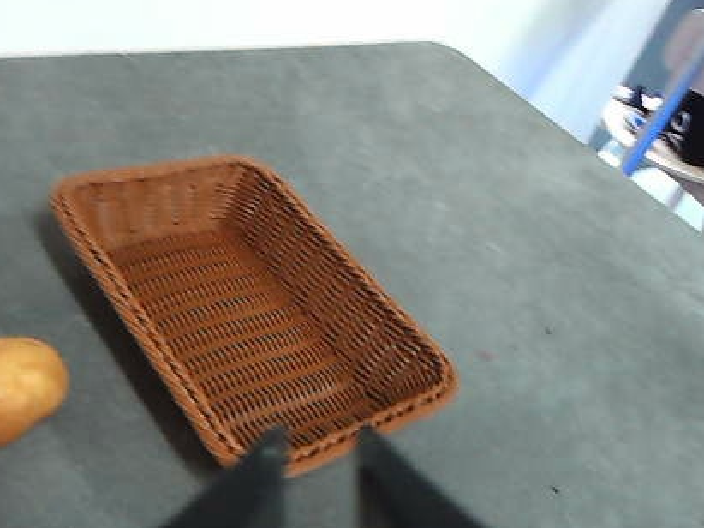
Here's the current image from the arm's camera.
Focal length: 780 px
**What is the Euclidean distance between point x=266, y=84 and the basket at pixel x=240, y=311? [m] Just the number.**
0.414

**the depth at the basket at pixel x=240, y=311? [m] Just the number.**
0.613

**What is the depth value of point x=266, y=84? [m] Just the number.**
0.941

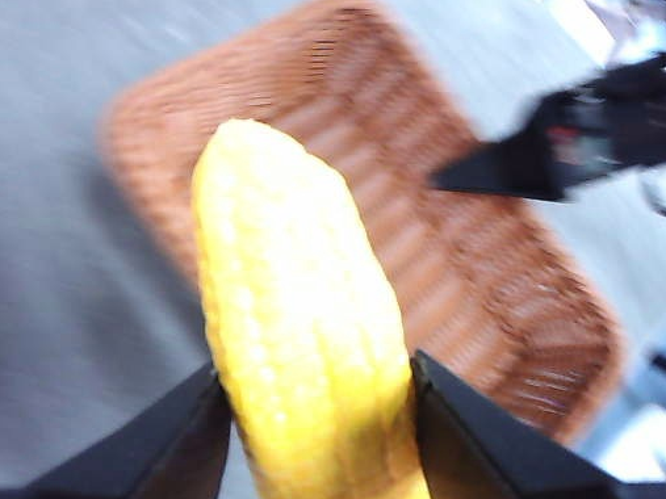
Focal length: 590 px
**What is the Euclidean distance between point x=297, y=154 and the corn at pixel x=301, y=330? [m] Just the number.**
0.040

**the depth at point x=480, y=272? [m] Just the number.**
0.486

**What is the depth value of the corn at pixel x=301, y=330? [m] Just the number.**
0.119

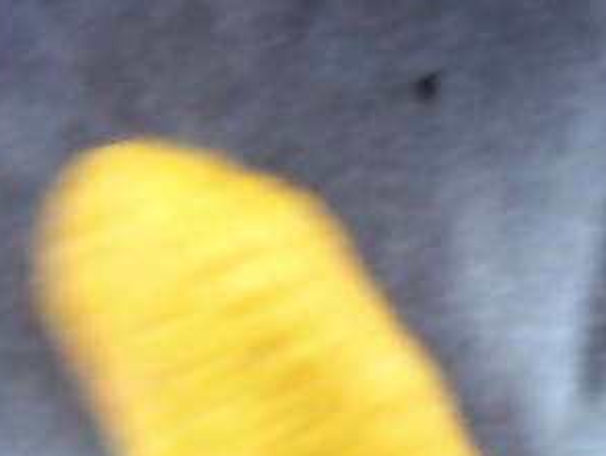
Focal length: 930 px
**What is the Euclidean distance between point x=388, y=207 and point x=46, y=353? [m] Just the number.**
0.054

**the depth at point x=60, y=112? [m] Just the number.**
0.133

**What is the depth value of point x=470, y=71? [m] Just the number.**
0.139

